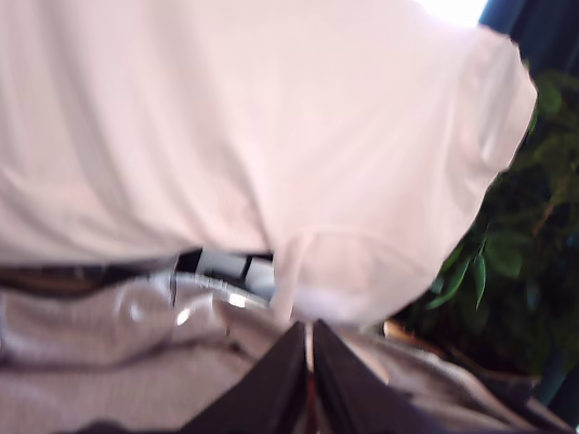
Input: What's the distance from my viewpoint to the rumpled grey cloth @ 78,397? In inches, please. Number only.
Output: 14.9
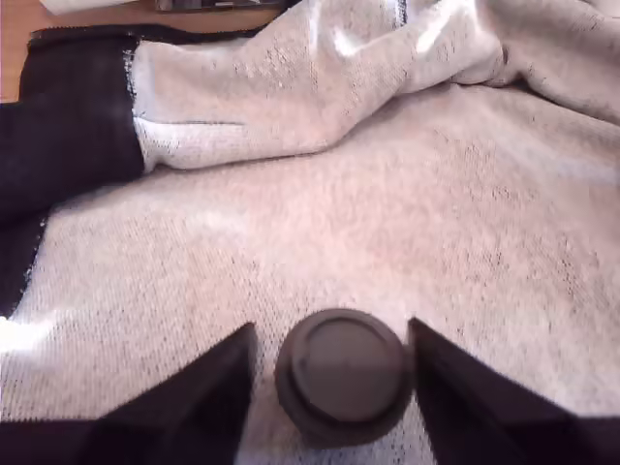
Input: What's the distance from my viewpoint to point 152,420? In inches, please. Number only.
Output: 3.1
